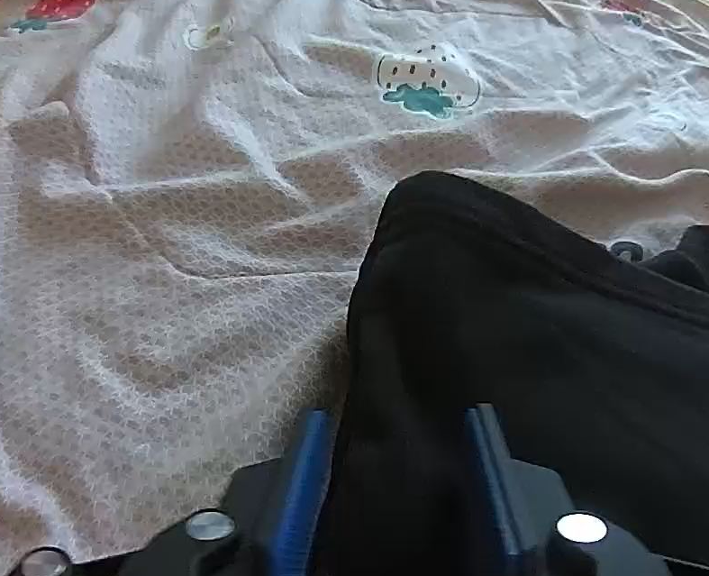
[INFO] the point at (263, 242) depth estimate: 20 centimetres.
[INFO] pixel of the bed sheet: (123, 221)
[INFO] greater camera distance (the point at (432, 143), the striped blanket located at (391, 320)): Striped blanket not found.
